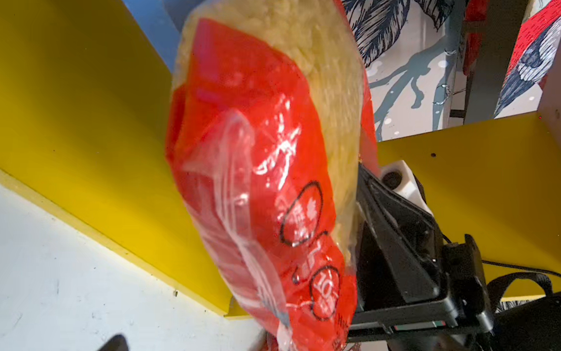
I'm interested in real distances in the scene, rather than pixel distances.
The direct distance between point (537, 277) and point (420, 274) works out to 21.3 centimetres.
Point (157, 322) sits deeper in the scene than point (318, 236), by 18.6 centimetres.
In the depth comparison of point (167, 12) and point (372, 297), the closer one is point (167, 12).
